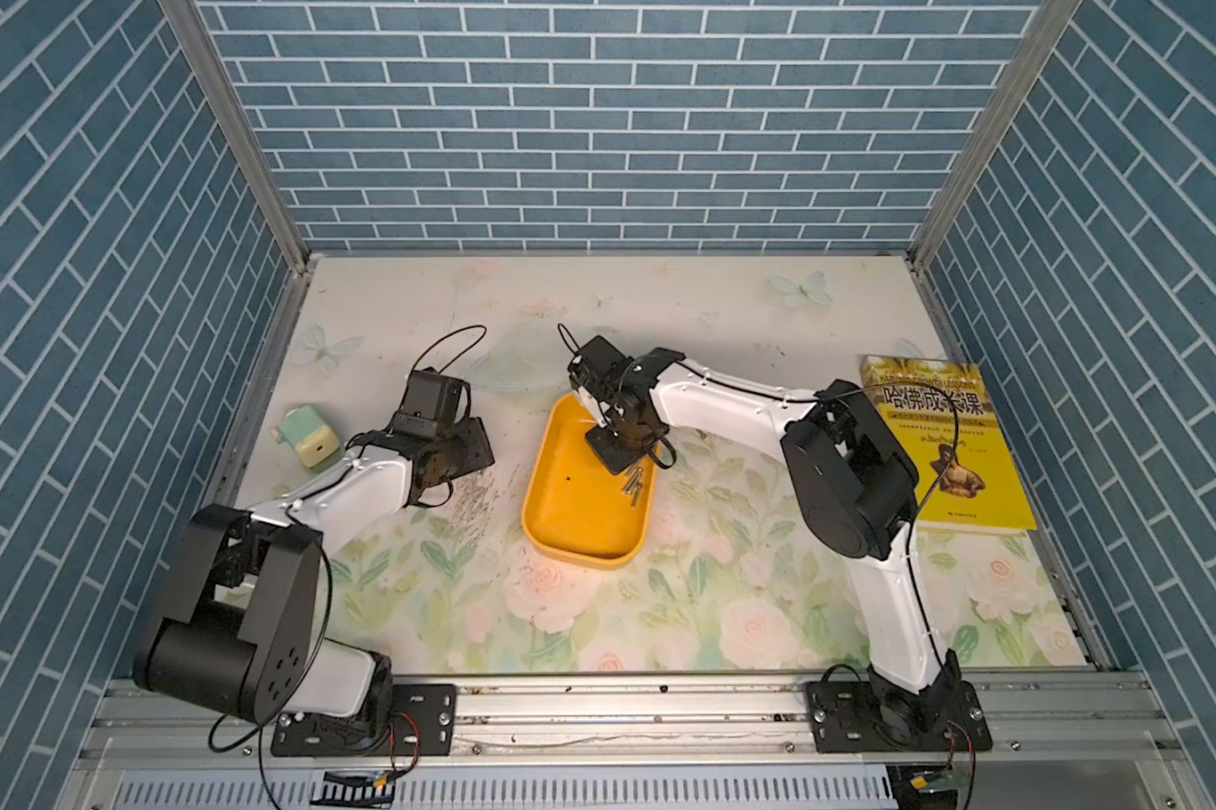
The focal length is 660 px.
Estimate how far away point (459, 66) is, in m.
0.981
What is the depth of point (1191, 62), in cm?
71.8
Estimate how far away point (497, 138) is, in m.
1.075
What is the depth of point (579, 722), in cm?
76.6
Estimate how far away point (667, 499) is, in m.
0.929
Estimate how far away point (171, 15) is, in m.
0.884
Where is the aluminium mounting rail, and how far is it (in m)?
(1034, 716), 0.770 m
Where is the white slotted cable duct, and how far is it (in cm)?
(137, 793), 70.9 cm
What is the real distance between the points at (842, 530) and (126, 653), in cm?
85.4
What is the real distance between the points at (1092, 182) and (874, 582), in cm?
64.4
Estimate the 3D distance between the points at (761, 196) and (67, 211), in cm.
99.3
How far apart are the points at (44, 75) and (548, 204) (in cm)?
71.1
